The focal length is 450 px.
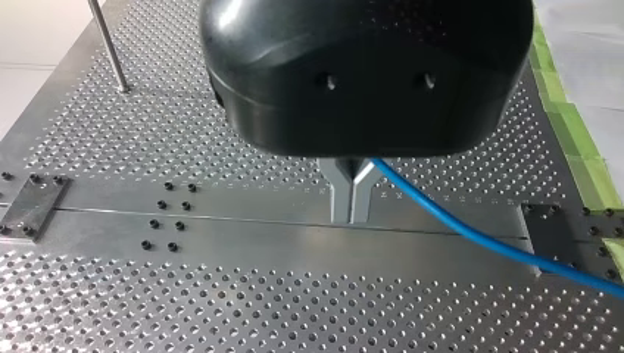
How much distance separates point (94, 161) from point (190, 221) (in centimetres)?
17.5

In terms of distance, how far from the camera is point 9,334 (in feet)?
1.463

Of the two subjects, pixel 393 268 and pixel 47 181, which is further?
pixel 47 181

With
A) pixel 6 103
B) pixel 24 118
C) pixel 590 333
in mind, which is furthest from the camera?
pixel 6 103

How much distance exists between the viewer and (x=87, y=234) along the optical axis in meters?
0.526

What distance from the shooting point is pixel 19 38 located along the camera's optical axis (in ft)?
5.729

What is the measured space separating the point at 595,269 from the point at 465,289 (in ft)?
0.511

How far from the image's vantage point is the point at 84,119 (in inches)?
25.87

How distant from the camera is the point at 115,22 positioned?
0.833m

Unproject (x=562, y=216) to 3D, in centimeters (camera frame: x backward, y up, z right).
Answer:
(-55.4, -3.3, 30.3)

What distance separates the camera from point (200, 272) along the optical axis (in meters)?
0.497

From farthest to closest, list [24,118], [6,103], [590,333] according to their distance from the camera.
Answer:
1. [6,103]
2. [24,118]
3. [590,333]

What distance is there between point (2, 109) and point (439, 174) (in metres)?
1.764

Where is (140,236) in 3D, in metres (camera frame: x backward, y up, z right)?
(-0.526, -0.054, -0.207)

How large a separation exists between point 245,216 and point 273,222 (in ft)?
0.117

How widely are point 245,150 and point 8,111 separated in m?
1.528

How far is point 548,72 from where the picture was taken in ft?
2.478

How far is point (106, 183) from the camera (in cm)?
57.8

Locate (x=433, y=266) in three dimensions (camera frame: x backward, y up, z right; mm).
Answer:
(-508, -87, 132)

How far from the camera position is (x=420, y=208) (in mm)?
562

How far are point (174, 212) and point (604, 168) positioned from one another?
0.574 m

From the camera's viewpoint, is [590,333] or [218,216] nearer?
[590,333]

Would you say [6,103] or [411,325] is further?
[6,103]
